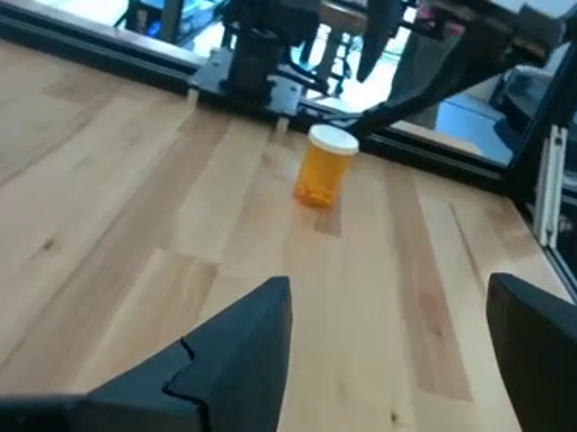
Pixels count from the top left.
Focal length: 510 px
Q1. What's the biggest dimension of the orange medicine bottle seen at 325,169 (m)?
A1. 0.075

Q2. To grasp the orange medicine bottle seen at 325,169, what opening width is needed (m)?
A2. 0.040

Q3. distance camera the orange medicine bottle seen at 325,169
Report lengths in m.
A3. 0.449

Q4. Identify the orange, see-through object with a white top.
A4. It is a pill bottle with a white cap.

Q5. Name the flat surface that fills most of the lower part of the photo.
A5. A wooden tabletop

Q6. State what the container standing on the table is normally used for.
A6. Holding pills or medicine

